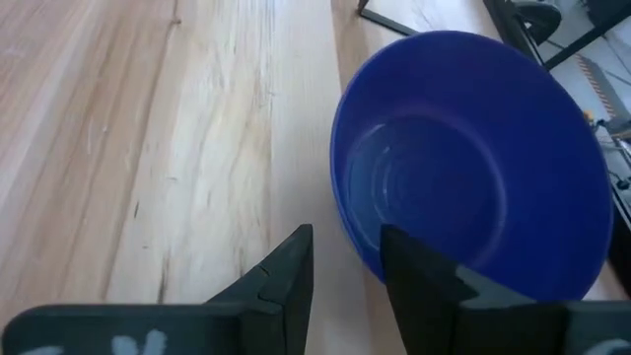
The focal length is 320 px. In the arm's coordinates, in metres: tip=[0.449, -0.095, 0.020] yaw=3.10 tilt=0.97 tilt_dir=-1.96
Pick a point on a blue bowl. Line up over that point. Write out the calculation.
Blue bowl: at (467, 163)
Where the gripper would land: (307, 258)
Gap right in the image ≈ 0.064 m
Gap up in the image ≈ 0.044 m
Image right, in the arm's axes = (cos(yaw), sin(yaw)) = (cos(3.10), sin(3.10)) = (-0.999, 0.042)
Image up, in the arm's axes = (-sin(yaw), cos(yaw)) = (-0.042, -0.999)
Move = gap right * image right + gap up * image up = 0.064 * (-0.999, 0.042) + 0.044 * (-0.042, -0.999) = (-0.066, -0.041) m
New position = tip + move = (0.449, -0.095) + (-0.066, -0.041) = (0.383, -0.136) m
Distance to move = sqrt((-0.066)^2 + (-0.041)^2) = 0.078 m
Lined up already (within 0.02 m)? 0.078 >= 0.02, so no
